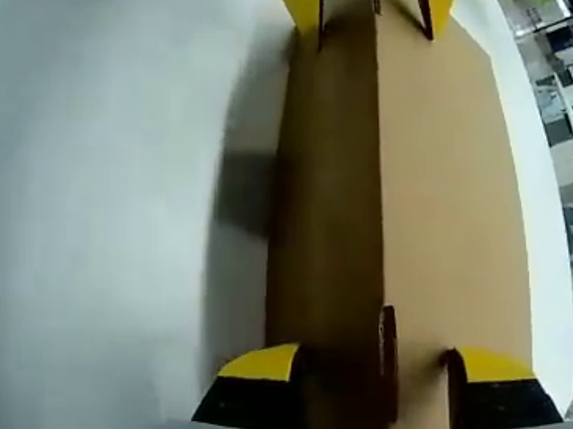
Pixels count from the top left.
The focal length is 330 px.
Operator: Please tell me whether the spot at <263, 149> or the spot at <129, 237> is farther from the camera.
Robot: The farther one is the spot at <263, 149>.
Operator: Please tell me whether the spot at <257, 279> or the spot at <196, 335> is farther from the camera.
Robot: The farther one is the spot at <257, 279>.
Operator: Please tell me whether the spot at <473, 96> or the spot at <332, 335> is farther from the camera.
Robot: The farther one is the spot at <473, 96>.
Operator: Compute the depth of the spot at <359, 64> in camera coordinates. Report lengths in cm. No need to be exact.
Robot: The spot at <359, 64> sits about 14 cm away.
Operator: Say how far the spot at <332, 335> is from the spot at <257, 279>. Report lengths in cm. No need to be exact.
Robot: Roughly 7 cm.
Operator: Using depth, how far is the spot at <196, 335> from the spot at <129, 237>? Report lengths in cm. No need to be exact.
Robot: Around 6 cm.
